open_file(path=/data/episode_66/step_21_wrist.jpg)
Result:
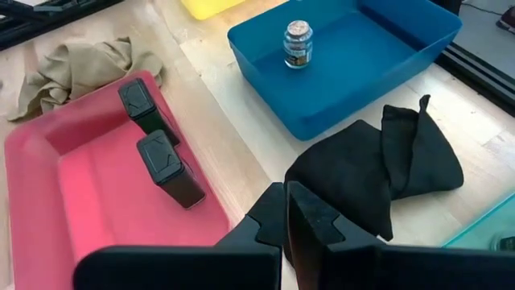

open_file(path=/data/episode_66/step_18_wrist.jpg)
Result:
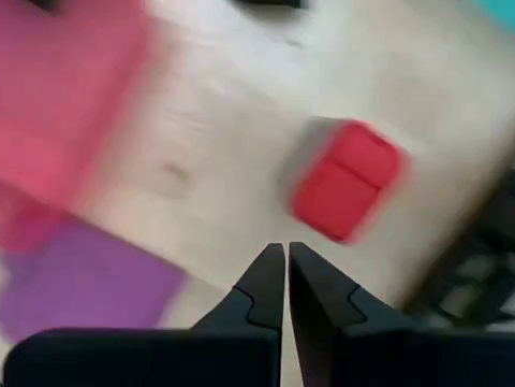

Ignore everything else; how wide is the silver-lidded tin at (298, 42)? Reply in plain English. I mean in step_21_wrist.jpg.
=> Around 4.0 cm across.
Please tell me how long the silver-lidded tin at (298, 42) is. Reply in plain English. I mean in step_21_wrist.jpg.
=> That's around 6.5 cm.
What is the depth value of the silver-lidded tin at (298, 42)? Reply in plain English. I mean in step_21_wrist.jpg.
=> Depth: 35.5 cm.
